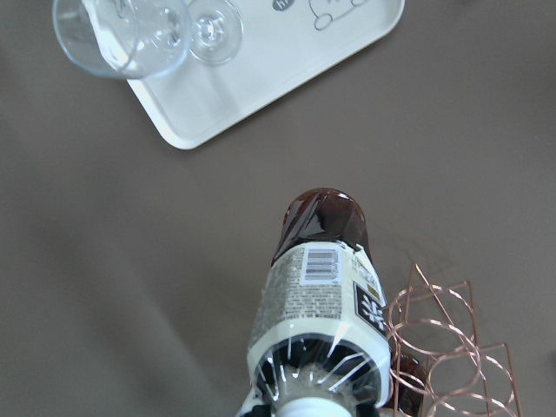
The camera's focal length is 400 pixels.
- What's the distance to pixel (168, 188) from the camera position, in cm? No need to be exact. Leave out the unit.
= 53
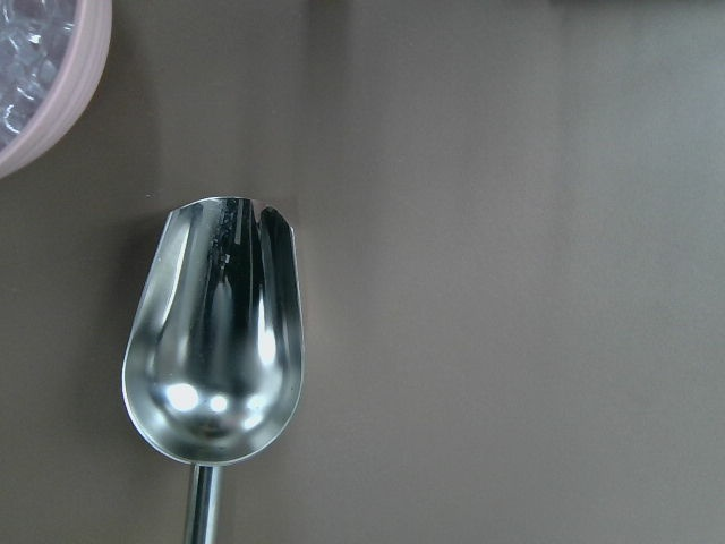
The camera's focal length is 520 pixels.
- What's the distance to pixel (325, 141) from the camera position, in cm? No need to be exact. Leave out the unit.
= 31
